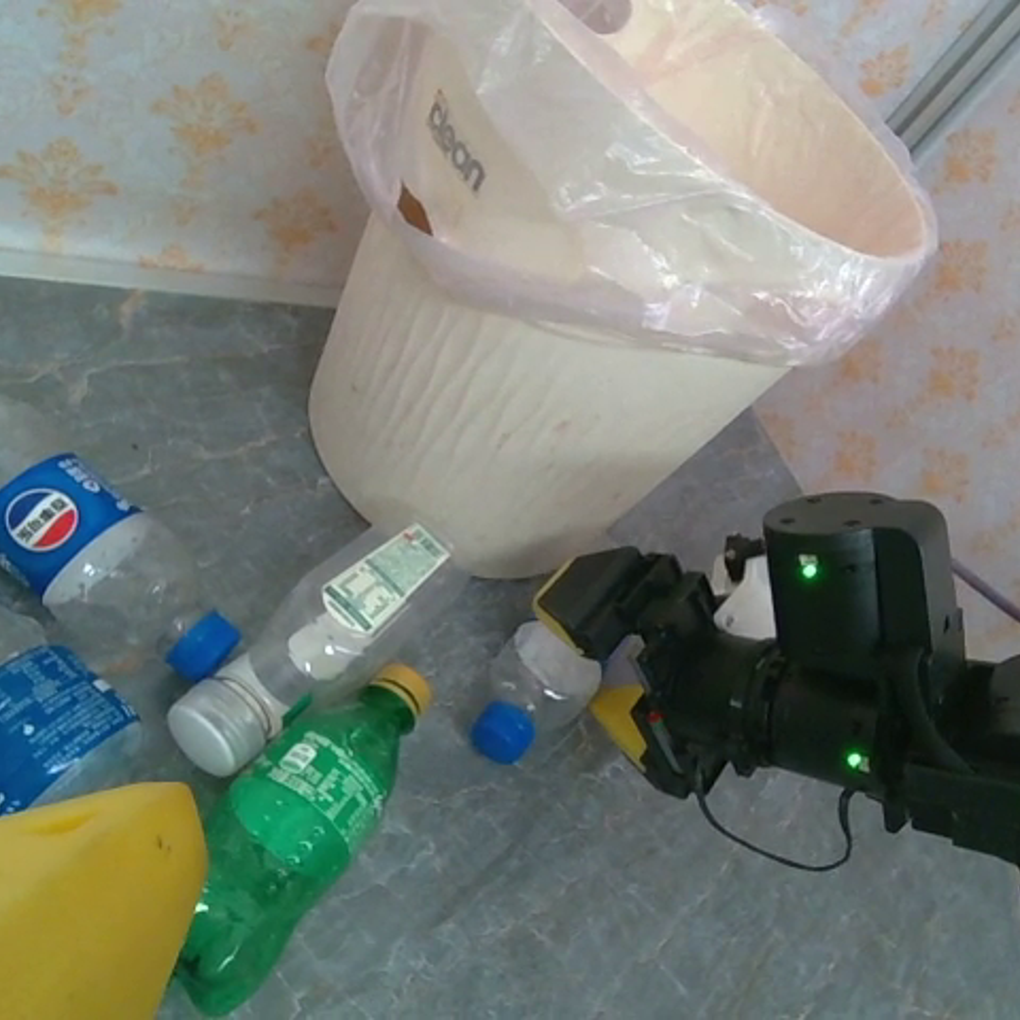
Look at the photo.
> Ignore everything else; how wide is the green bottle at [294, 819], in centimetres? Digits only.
5.8
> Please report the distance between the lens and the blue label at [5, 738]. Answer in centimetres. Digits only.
29.4
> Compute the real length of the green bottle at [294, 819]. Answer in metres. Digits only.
0.159
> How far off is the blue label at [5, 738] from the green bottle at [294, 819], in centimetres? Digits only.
10.7
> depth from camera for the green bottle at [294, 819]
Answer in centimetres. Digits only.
33.5
